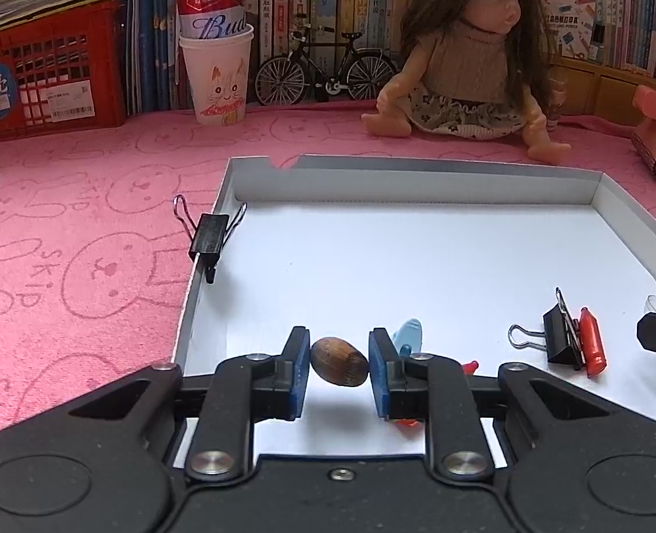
distance camera to the brown nut at (339, 361) (millimetres):
152
distance camera to the model bicycle at (327, 65) (millimetres):
481
distance camera to the red crate at (26, 71) (millimetres):
375
